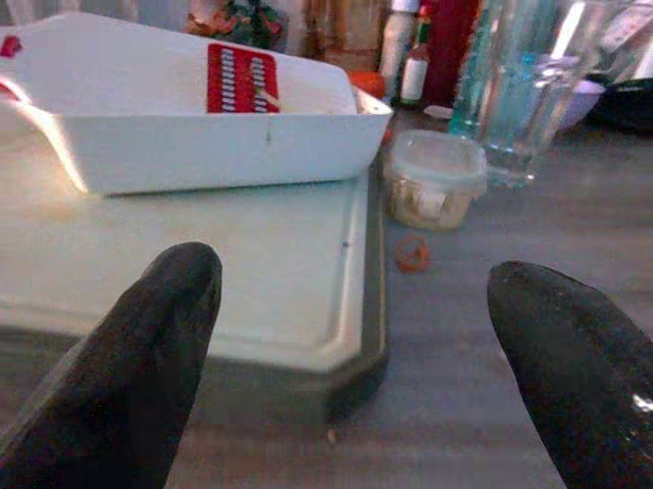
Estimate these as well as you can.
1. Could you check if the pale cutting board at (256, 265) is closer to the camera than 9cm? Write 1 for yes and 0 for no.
0
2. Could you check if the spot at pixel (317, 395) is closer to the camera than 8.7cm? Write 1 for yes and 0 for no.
0
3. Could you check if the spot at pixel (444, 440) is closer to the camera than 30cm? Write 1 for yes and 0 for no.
1
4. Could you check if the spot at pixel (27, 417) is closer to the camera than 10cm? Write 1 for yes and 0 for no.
1
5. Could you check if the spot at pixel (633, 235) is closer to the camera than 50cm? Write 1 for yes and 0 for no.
1
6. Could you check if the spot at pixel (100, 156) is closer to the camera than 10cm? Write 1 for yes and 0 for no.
0
